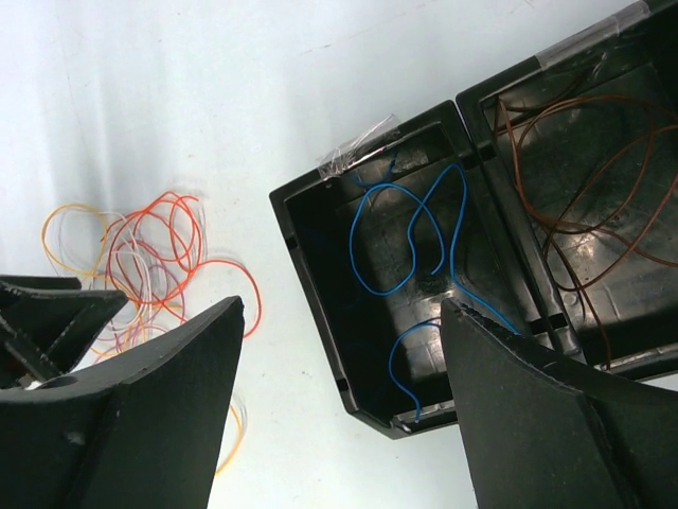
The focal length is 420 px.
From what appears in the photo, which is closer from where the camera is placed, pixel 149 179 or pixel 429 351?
pixel 429 351

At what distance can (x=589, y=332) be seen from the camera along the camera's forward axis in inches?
10.06

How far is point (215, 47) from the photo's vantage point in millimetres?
358

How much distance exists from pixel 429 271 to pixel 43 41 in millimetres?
478

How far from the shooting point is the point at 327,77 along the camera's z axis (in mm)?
319

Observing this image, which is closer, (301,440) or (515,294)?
(515,294)

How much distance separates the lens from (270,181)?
0.343 meters

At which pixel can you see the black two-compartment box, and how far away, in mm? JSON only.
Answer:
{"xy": [323, 308], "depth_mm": 248}

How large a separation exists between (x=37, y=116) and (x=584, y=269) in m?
0.549

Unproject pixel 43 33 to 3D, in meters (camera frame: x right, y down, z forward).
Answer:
(-0.323, -0.241, 0.441)

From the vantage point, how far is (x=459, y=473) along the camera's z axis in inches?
11.65

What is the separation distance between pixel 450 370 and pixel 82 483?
10.4 cm

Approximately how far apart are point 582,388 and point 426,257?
22.6 cm

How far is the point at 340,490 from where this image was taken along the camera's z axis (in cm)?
33.3

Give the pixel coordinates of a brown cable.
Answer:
(518, 176)

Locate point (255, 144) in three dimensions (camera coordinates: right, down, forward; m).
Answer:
(-0.074, -0.094, 0.347)

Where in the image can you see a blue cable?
[413, 259]

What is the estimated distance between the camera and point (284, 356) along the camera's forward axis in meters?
0.346

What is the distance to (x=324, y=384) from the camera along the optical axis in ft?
1.093

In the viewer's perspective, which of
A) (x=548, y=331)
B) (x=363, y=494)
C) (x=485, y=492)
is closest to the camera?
(x=485, y=492)
